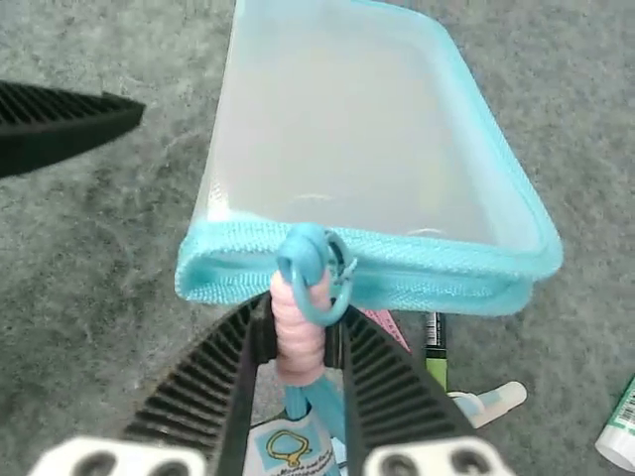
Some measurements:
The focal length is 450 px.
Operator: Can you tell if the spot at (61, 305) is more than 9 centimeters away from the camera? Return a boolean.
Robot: true
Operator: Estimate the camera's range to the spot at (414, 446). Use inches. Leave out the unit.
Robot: 3.0
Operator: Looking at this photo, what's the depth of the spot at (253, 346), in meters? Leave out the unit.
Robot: 0.113
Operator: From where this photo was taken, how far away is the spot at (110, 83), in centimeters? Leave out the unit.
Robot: 25.8
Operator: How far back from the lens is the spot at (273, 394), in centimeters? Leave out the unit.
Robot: 21.8
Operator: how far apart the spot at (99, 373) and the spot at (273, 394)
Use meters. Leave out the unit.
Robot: 0.082
